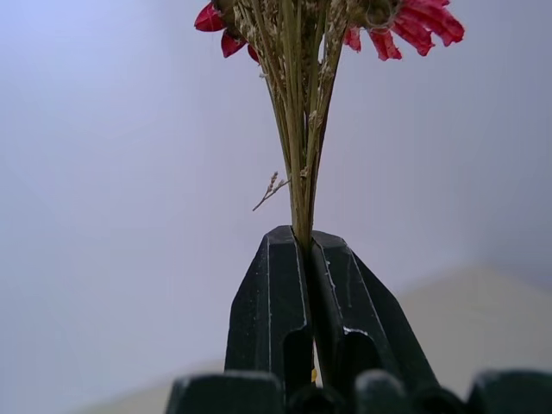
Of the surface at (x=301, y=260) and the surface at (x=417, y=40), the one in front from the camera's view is the surface at (x=301, y=260).
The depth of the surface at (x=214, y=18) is 9.7 cm.
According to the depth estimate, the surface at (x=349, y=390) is 6.3 cm from the camera.
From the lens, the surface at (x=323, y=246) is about 7.8 cm away.
